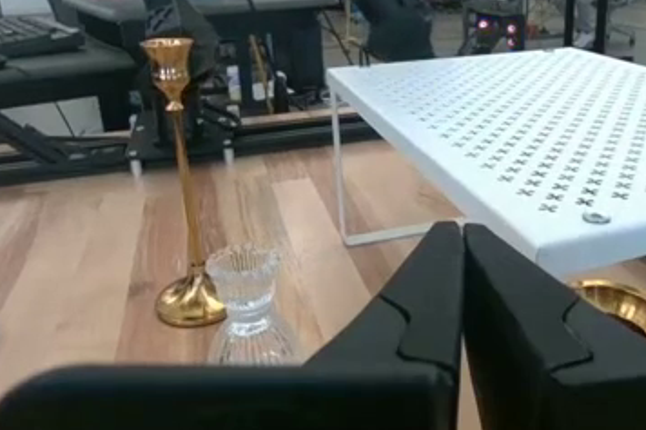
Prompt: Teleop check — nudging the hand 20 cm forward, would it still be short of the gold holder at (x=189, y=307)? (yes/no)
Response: yes

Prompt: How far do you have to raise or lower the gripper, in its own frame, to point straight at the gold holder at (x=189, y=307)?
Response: down by 19.4 cm

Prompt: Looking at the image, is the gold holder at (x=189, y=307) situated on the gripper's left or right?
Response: left

